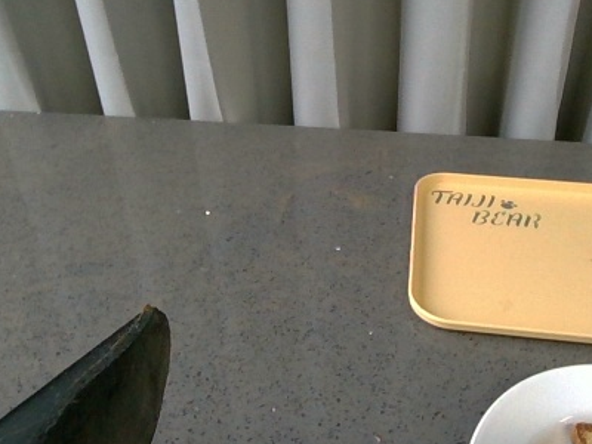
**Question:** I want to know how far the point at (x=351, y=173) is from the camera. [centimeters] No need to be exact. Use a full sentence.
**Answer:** The estimated depth of the point at (x=351, y=173) from the camera is 65 cm.

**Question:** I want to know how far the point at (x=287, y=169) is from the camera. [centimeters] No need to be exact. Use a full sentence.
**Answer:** The estimated depth of the point at (x=287, y=169) from the camera is 66 cm.

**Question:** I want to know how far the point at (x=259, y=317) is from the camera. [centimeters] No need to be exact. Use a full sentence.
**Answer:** The estimated depth of the point at (x=259, y=317) from the camera is 46 cm.

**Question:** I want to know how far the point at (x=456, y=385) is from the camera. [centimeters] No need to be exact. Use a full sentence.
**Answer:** The estimated depth of the point at (x=456, y=385) from the camera is 39 cm.

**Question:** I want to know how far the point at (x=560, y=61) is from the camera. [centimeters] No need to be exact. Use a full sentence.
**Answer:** The estimated depth of the point at (x=560, y=61) from the camera is 62 cm.

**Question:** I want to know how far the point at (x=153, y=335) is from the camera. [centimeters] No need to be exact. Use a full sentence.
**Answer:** The estimated depth of the point at (x=153, y=335) from the camera is 10 cm.

